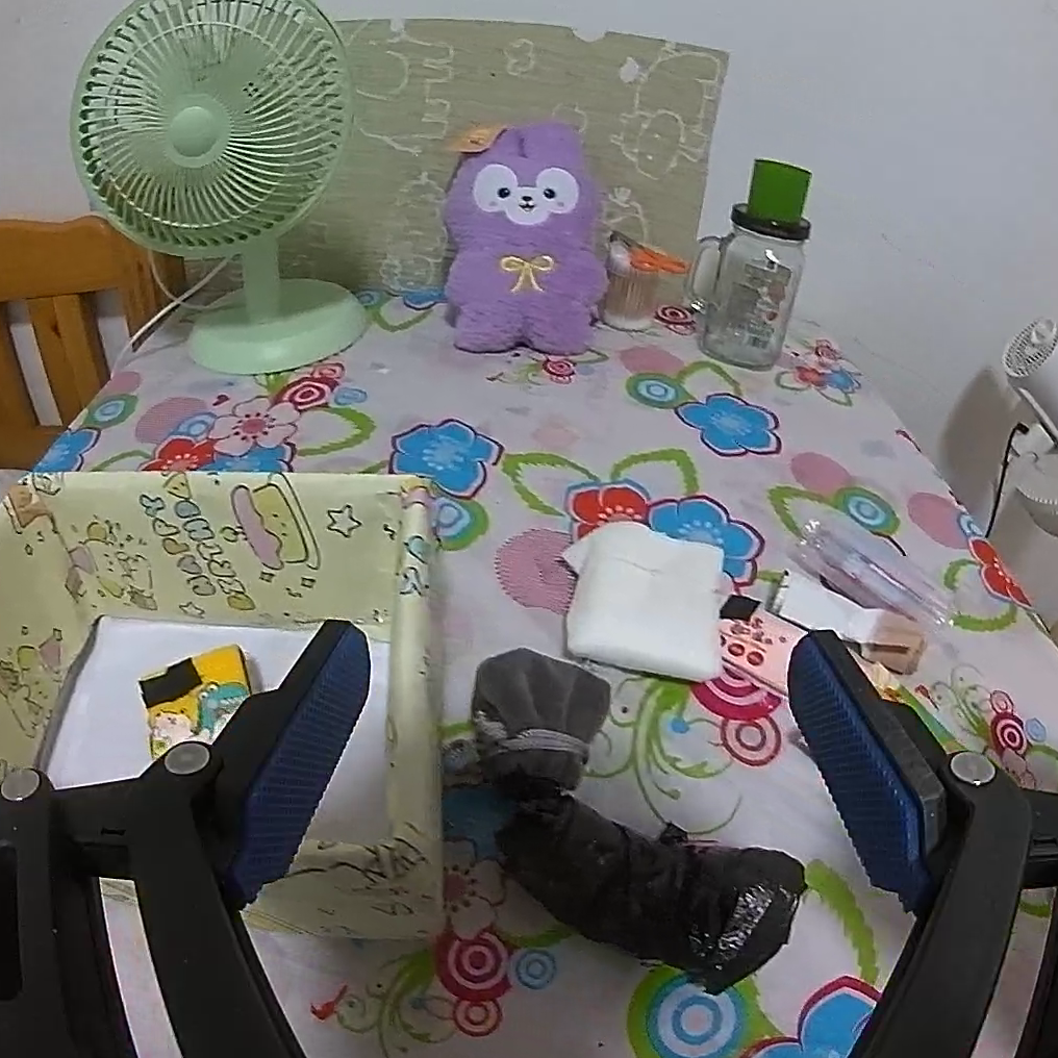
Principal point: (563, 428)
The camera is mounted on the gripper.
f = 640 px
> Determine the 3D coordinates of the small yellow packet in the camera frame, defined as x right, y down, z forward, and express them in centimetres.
(-15.5, 9.6, 21.4)
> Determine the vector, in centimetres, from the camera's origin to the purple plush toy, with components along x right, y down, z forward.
(-4.3, -17.1, 51.1)
